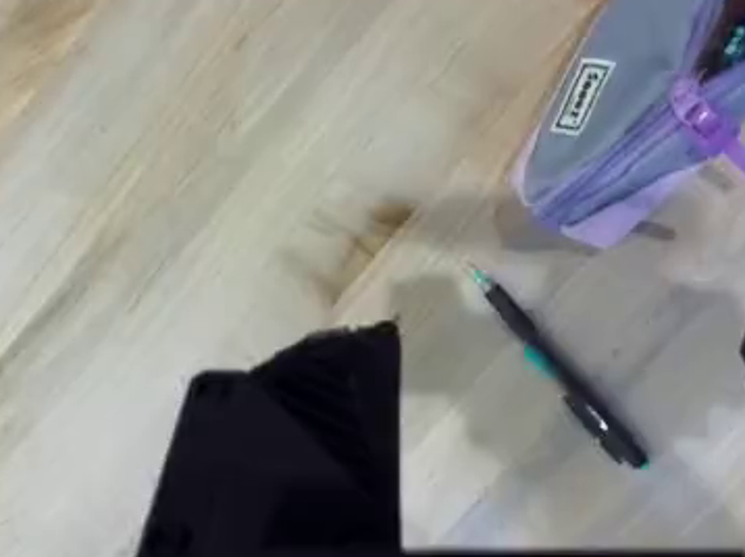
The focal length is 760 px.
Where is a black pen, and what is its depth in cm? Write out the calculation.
Pixel: (560, 362)
Opposite edges: (473, 273), (640, 467)
Size in pixels = sqrt((640 - 473)^2 + (467 - 273)^2) = 256 px
True size: about 14.0 cm
Distance = focal length * true size / size in pixels = 760 * 14.0 / 256 = 41.6 cm
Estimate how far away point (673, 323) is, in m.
0.420
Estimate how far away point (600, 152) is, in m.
0.343
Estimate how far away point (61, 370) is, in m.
0.471
